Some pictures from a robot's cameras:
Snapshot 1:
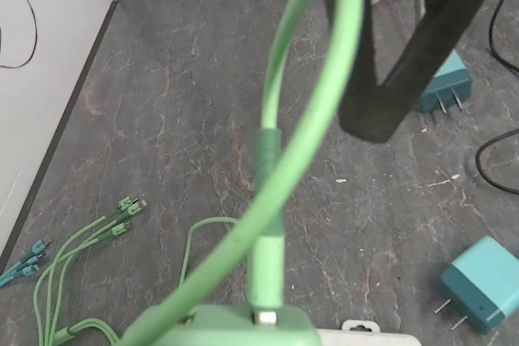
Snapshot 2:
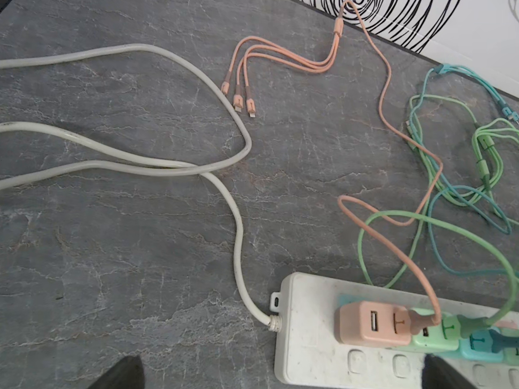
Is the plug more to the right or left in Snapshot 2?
right

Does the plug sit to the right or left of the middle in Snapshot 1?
right

